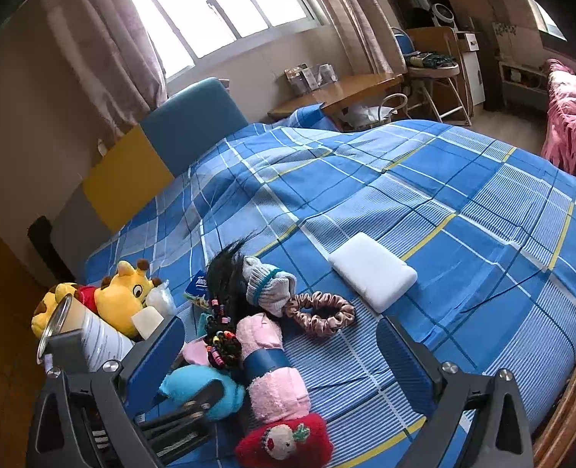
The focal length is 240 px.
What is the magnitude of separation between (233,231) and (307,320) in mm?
263

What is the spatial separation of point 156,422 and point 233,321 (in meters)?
0.15

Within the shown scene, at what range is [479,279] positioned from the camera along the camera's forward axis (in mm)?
177

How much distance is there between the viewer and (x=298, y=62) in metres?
1.10

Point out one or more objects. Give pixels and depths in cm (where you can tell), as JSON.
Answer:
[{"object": "brown scrunchie", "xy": [319, 317]}, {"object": "yellow giraffe plush", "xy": [125, 293], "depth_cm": 31.7}, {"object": "grey sock", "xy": [269, 286], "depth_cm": 25.3}, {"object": "tissue packet", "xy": [197, 286], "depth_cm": 33.1}, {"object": "blue plaid bedspread", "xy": [418, 194], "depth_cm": 30.2}]

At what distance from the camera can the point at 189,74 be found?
0.95 metres

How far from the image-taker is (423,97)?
120.2cm

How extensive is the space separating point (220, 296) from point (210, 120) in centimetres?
81.7

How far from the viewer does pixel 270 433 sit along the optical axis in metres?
0.13

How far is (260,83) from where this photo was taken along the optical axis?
1092 millimetres

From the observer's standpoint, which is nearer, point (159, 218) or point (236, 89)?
point (159, 218)

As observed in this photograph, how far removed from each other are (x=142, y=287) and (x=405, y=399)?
1.411 ft

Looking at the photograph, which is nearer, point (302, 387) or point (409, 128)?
point (302, 387)

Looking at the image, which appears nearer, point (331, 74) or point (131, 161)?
point (131, 161)

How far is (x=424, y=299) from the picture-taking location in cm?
19.9

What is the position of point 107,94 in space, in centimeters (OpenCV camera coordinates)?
(-81.4, -66.1, 69.3)

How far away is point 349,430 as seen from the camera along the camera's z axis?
0.14 m

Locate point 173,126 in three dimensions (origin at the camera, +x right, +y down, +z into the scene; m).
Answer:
(-0.456, -0.440, 0.793)
